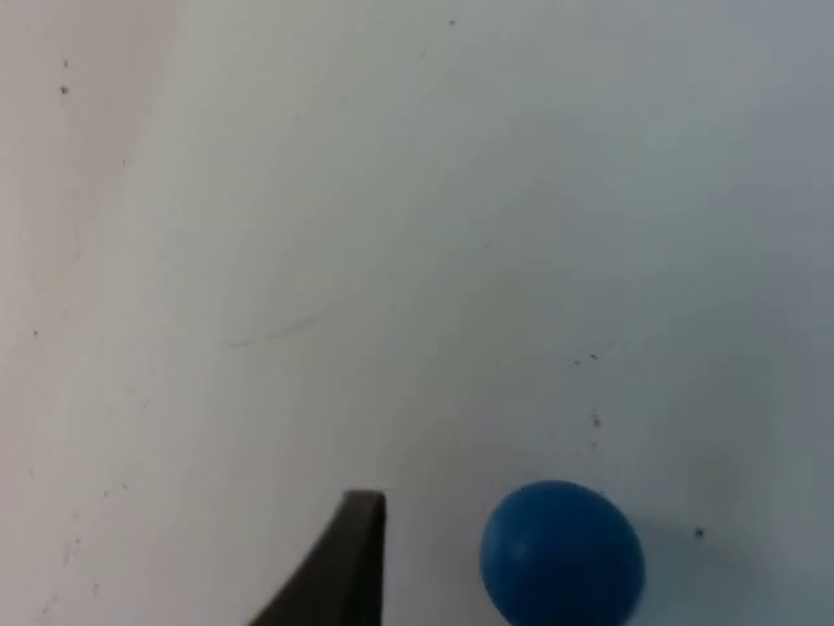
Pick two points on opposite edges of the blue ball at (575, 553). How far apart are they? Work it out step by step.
Real span ≈ 4.4 cm
Endpoints: (481, 553), (641, 553)
Span in pixels = 641 - 481 = 160 px
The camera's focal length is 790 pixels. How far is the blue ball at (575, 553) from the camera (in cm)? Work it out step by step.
Depth = focal length × real span / span in pixels = 790 × 4.4 / 160 = 21.7 cm
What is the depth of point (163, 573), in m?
0.245
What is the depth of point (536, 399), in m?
0.251
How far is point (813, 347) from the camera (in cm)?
24.9
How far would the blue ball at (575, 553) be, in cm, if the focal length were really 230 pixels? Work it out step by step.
Depth = focal length × real span / span in pixels = 230 × 4.4 / 160 = 6.3 cm
